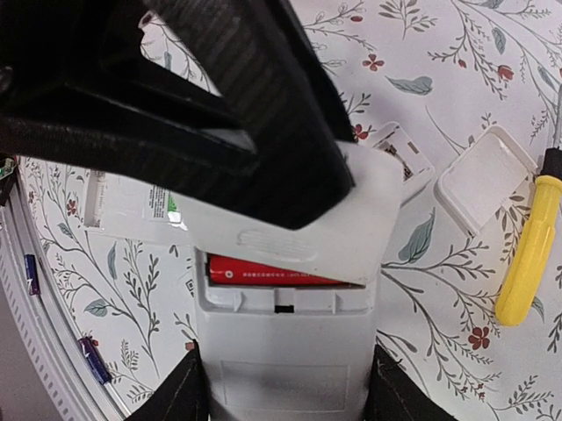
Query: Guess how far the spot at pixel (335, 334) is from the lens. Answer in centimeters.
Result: That's 7.6 cm.
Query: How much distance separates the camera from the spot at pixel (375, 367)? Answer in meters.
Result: The spot at pixel (375, 367) sits about 0.079 m away.
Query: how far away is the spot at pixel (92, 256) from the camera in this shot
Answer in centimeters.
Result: That's 20.9 cm.
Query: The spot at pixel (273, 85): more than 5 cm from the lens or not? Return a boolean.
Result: False
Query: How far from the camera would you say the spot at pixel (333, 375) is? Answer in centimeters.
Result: The depth is 7.7 cm.
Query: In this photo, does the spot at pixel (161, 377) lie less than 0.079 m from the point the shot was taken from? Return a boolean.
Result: False
